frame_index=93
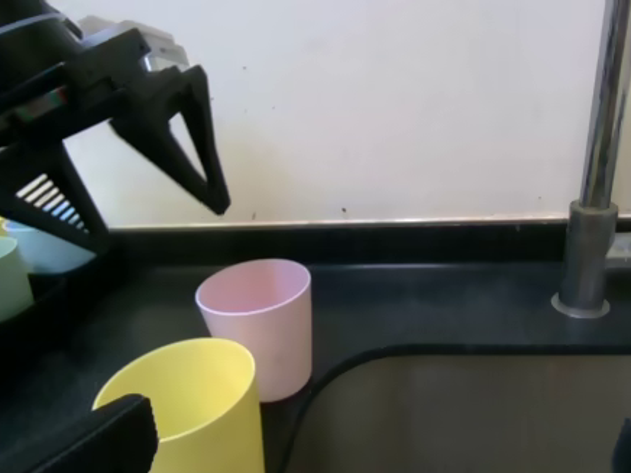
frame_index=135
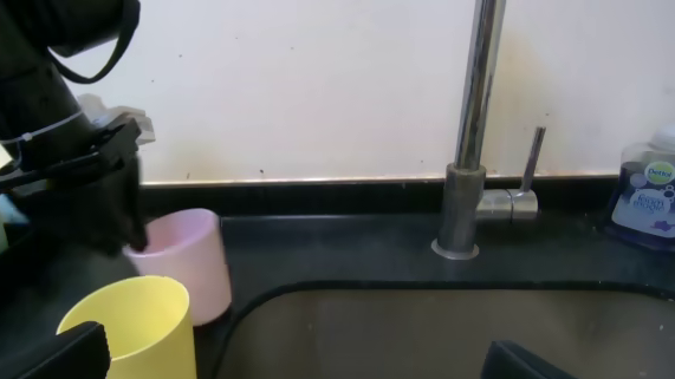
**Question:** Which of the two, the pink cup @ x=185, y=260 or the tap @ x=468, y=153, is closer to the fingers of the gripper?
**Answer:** The pink cup.

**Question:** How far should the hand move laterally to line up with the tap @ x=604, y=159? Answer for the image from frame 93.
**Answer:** 17.3 centimeters to the right.

